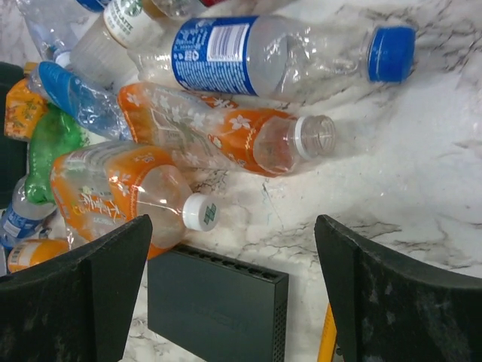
(1) Say how far the tool tip is from the white cap at 201,213.
A: 9 cm
B: 14 cm
C: 6 cm
D: 20 cm
Solution: A
(2) On which side, left or right, of the fingers is the orange-banded bottle at 205,131?
A: left
B: right
Solution: A
(3) how far in front of the tool tip is the orange-banded bottle at 205,131, along the approach
A: 18 cm
B: 8 cm
Solution: B
